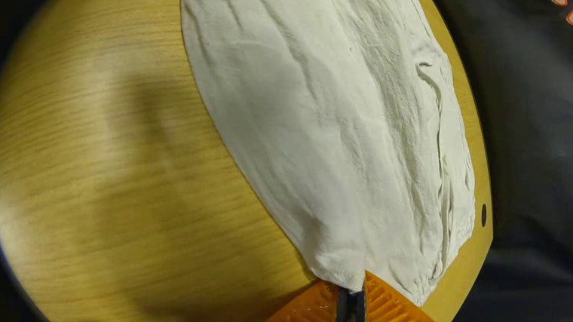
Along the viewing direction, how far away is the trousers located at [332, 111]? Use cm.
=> ~12.4cm
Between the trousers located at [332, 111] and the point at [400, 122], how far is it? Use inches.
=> ~2.6in
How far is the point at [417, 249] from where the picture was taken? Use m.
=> ~0.149m
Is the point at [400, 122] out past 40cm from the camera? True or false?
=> false
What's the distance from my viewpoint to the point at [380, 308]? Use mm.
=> ~87mm
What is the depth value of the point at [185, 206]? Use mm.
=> ~91mm
